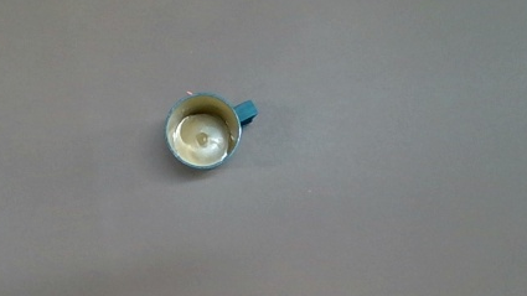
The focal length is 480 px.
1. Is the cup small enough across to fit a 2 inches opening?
no
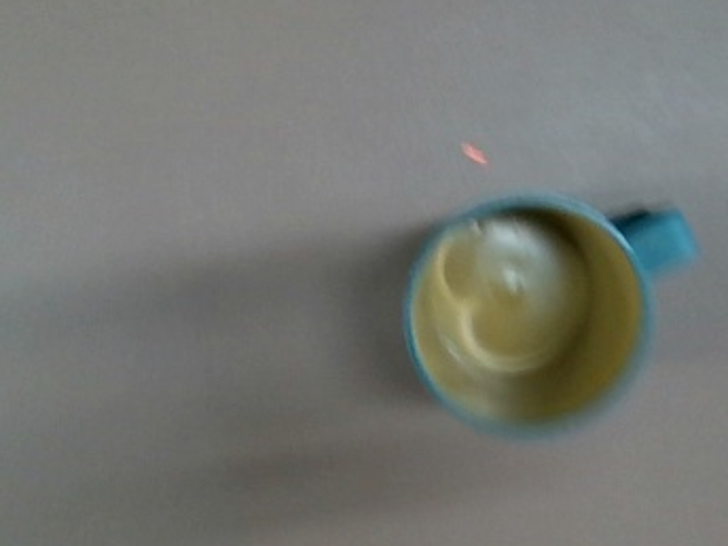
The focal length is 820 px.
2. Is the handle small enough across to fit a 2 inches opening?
yes
